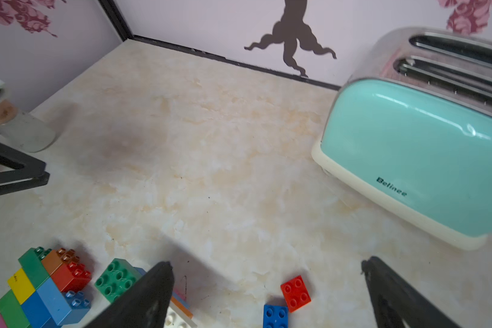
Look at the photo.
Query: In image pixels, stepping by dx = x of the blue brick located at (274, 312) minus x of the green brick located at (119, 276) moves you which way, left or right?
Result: right
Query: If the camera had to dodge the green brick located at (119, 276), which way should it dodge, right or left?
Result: right
